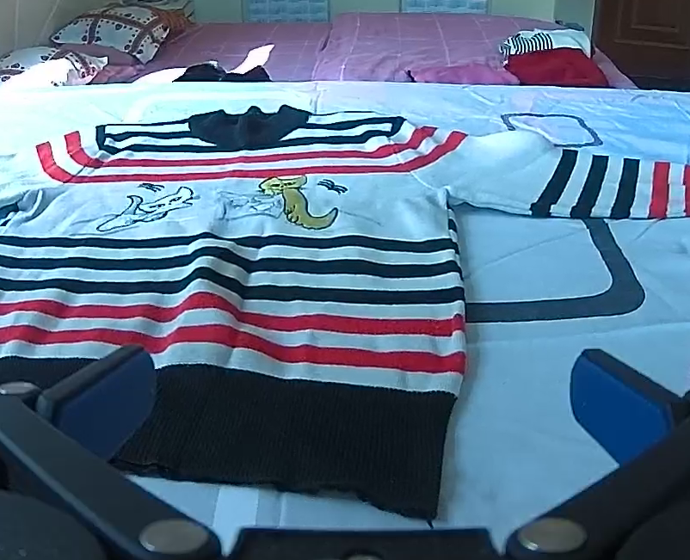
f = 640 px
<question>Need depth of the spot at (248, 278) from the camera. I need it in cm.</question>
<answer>51</answer>
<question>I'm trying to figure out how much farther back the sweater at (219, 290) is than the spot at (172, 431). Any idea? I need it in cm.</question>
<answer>11</answer>
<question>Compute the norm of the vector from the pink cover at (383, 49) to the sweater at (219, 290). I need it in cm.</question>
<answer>155</answer>
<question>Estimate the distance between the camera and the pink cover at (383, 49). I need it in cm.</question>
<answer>185</answer>
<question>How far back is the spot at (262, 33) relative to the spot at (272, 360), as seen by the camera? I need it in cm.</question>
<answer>184</answer>
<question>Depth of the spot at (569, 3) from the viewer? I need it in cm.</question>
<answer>298</answer>
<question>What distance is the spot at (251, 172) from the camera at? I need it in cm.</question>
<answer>66</answer>
